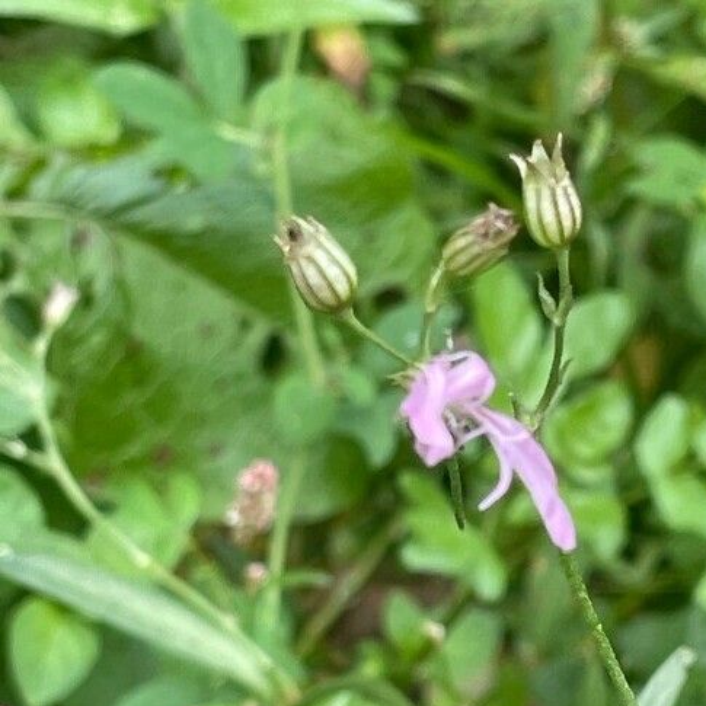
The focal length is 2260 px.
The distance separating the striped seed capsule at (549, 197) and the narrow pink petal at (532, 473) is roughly 2.4cm.
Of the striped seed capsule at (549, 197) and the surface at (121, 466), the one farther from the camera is the surface at (121, 466).
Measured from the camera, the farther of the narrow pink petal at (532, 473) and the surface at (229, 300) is the surface at (229, 300).
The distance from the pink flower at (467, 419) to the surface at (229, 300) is 13.1cm.
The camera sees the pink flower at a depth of 19.5cm.
